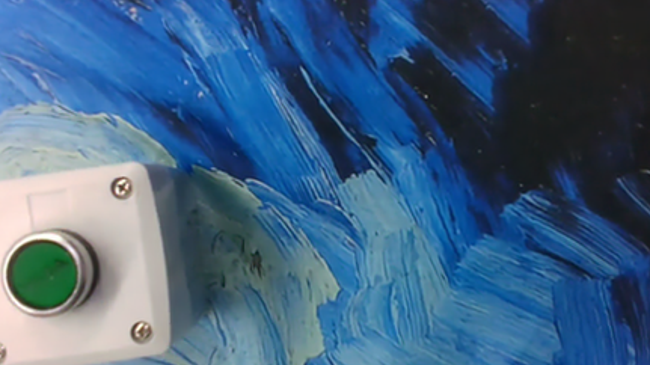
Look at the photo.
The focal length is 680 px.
depth at the spot at pixel (x=245, y=24) - 30.6cm
the spot at pixel (x=508, y=17) depth estimate - 30.4cm
range offset the spot at pixel (x=531, y=77) behind the spot at pixel (x=79, y=178) - 6.7cm
the spot at pixel (x=308, y=14) z-depth - 30.5cm
